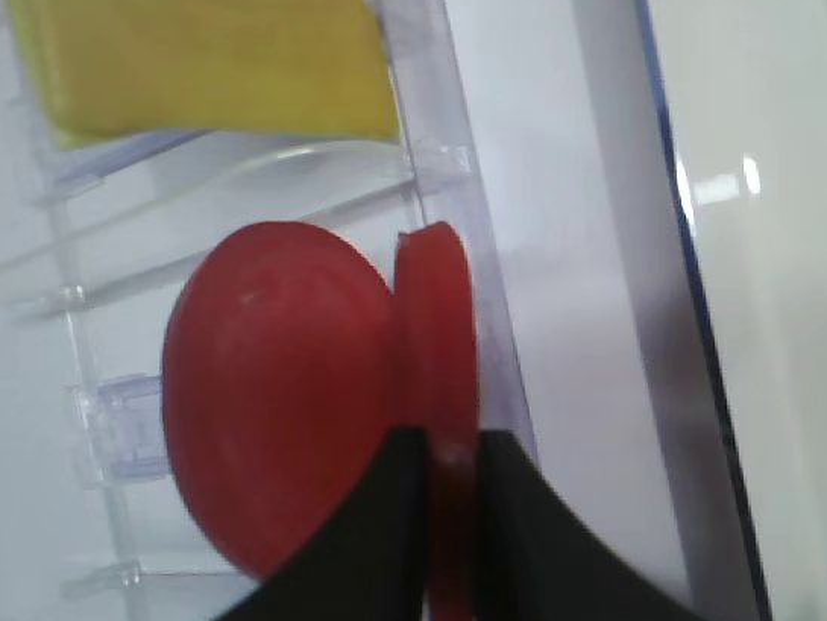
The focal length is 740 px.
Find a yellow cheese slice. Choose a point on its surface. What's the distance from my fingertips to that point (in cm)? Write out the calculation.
Where the fingertips would meet: pixel (455, 483), depth ≈ 12.1 cm
Yellow cheese slice: pixel (207, 50), depth ≈ 15.9 cm
Ahead = object depth - fingertip depth = 15.9 - 12.1 = 3.8 cm
Right of the fingertips ≈ -5.3 cm
Down from the fingertips ≈ -8.3 cm
Total distance = sqrt(ahead^2 + right^2 + down^2) = sqrt(3.8^2 + (-5.3)^2 + (-8.3)^2) = 10.6 cm
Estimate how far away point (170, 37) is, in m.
0.15
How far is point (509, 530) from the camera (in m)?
0.09
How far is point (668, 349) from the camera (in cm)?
17.3
